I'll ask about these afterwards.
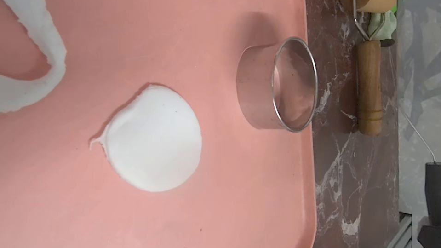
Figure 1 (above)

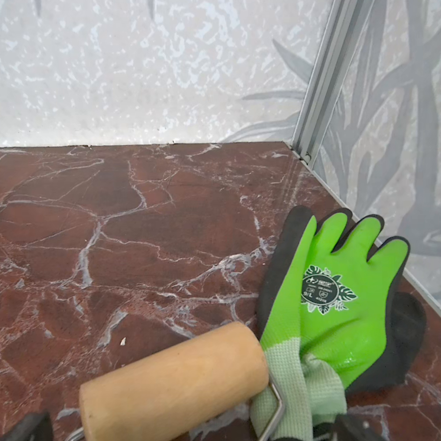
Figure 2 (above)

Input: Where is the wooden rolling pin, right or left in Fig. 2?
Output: Left
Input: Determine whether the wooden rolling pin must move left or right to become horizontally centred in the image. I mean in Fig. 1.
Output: Left
